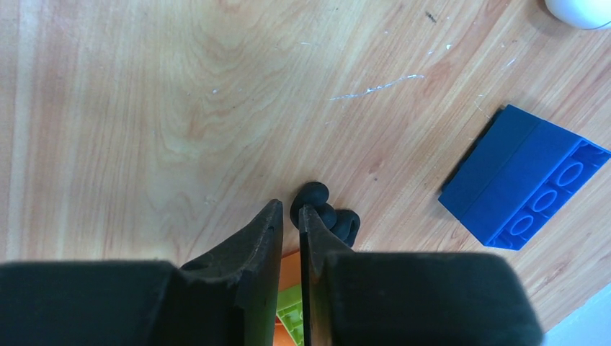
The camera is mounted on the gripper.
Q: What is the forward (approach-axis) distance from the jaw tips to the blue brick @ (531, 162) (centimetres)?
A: 1.3
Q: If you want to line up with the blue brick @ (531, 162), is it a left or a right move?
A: right
